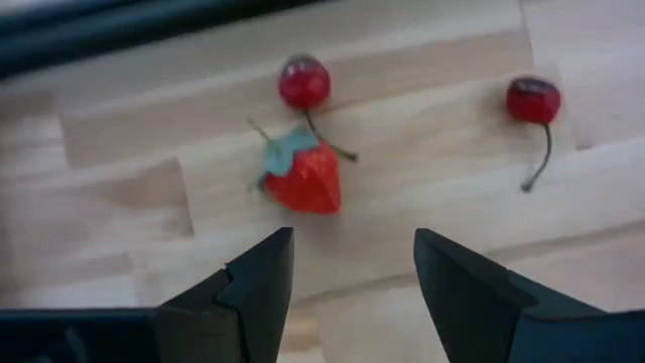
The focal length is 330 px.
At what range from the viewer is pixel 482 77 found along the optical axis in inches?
6.12

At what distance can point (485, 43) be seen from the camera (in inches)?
6.14

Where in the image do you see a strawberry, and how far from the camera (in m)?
(305, 180), 0.127 m

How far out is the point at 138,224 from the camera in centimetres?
15.9

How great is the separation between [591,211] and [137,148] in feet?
0.722

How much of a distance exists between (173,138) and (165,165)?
1.4 cm

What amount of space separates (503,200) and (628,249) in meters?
0.061

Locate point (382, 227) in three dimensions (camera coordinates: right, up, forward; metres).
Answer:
(0.027, -0.020, 0.155)

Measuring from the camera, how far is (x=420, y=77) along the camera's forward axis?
0.514ft

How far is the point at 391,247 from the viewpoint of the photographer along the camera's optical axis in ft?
0.505

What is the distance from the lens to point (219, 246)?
0.516 ft

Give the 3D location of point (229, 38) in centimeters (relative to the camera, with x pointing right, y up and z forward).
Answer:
(-4.8, 7.2, 16.1)

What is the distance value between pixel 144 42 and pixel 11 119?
0.258 feet

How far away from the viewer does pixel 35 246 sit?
0.161 metres

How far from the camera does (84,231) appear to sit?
160mm
